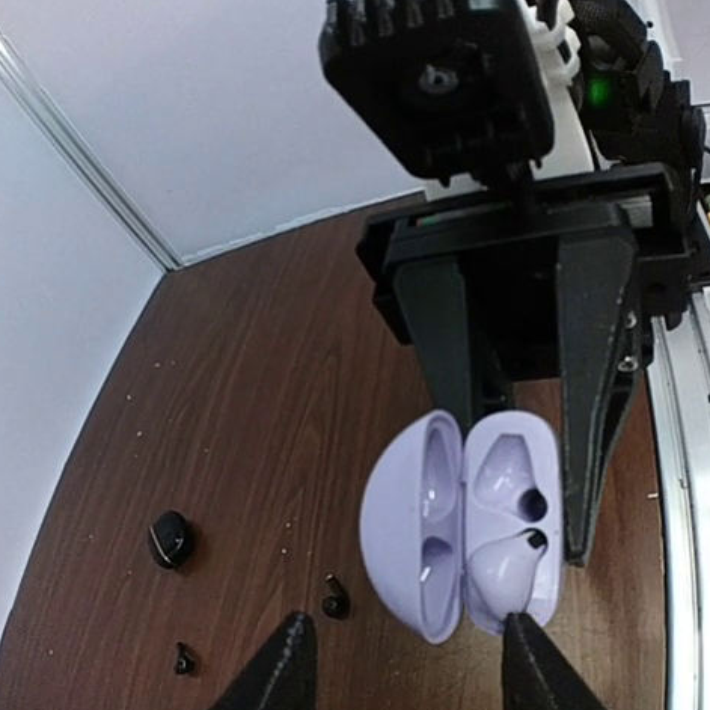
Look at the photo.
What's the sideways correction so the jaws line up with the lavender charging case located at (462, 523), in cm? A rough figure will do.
1 cm to the right.
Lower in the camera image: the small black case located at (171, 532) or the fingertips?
The fingertips are lower in the camera image.
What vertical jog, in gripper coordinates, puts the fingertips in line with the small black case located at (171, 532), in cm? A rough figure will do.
It's 21 cm down in the gripper's frame.
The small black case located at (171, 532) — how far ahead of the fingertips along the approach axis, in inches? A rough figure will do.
Close to 10 in.
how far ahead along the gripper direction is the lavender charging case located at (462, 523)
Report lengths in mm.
Approximately 20 mm.
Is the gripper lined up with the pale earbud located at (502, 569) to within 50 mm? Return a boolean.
True
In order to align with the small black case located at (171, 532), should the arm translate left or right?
Looks like left.
